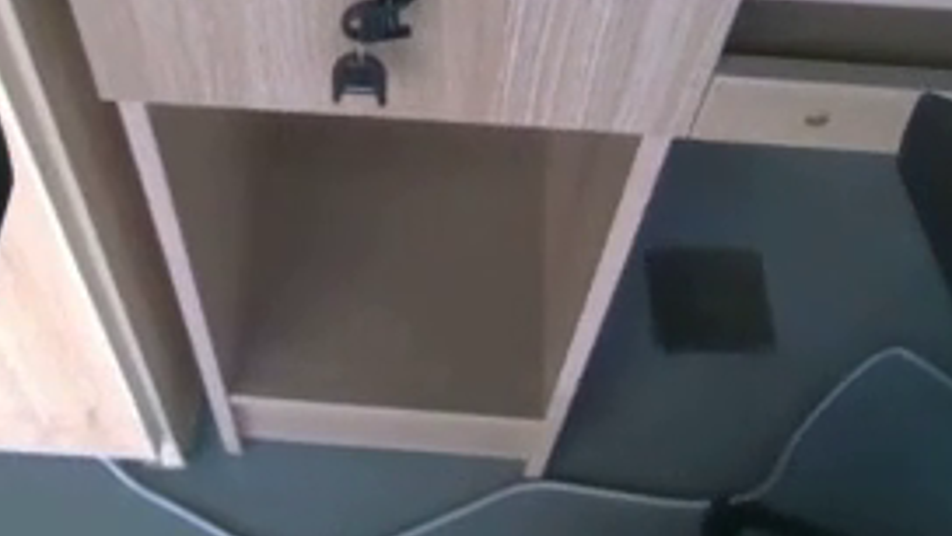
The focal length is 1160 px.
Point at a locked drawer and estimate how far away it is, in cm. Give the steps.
Location: (526, 54)
Edge pixels: (81, 29), (710, 66)
Span in the image = sqrt((710 - 81)^2 + (66 - 29)^2) = 630 px
Actual span ≈ 27.8 cm
Depth = focal length * actual span / span in the image = 1160 * 27.8 / 630 = 51.2 cm
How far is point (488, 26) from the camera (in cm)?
49.3
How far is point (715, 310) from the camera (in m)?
1.097
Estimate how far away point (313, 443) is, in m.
1.032
